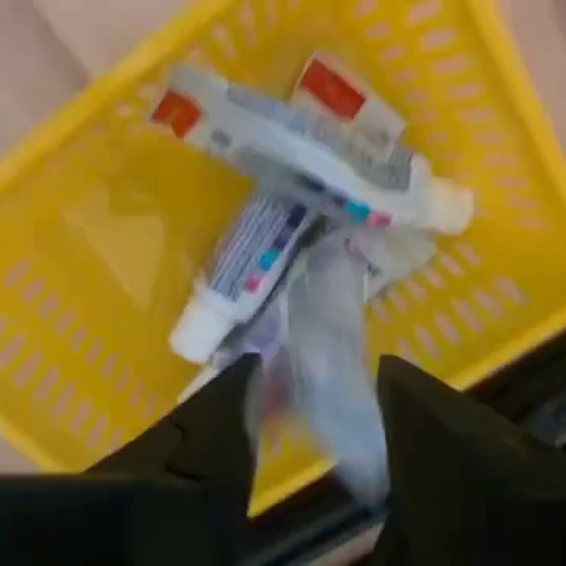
lateral offset of the yellow tray seen at (27, 297) from the gripper fingers? Reply in plain English. It comes to 8.5 cm to the left.
By how much should the gripper move forward to bring its tips level with the yellow tray seen at (27, 297)? Reply in plain English. That'd be 4.3 cm.
